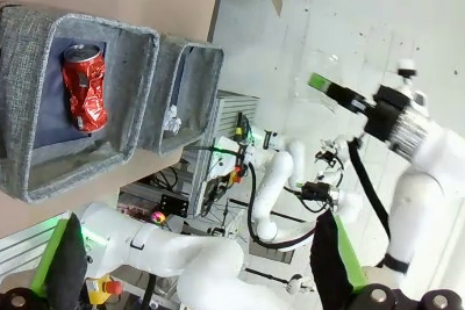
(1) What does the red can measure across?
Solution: 5.2cm
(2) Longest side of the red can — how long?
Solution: 12.8cm
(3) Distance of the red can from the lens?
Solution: 55.3cm
